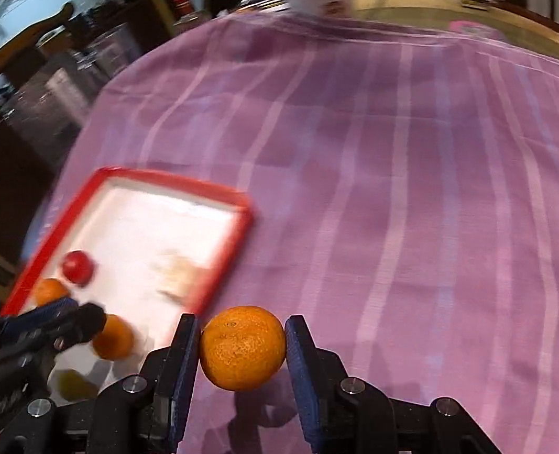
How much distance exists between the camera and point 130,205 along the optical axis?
0.989 ft

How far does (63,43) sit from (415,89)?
1.259 m

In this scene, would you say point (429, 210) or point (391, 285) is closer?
point (391, 285)

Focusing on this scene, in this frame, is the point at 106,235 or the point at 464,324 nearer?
the point at 464,324

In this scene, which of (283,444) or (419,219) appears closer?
(283,444)

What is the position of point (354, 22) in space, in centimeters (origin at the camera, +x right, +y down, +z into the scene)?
(10.9, -27.1, 35.8)

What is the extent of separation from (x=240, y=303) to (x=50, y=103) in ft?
2.189

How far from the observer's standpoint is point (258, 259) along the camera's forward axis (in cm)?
23.1

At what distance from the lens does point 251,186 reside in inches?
10.49

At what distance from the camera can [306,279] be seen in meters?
0.212

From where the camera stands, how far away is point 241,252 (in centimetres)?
23.8

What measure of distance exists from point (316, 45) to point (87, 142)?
32.6 centimetres

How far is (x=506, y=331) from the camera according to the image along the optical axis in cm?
15.7

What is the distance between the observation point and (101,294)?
0.246 metres

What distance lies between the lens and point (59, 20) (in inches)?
21.65

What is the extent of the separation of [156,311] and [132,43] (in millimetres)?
481

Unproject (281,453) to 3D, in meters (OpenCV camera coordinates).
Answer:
(0.005, 0.129, 0.152)

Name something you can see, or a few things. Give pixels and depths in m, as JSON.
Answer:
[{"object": "tangerine", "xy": [243, 349], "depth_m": 0.104}]
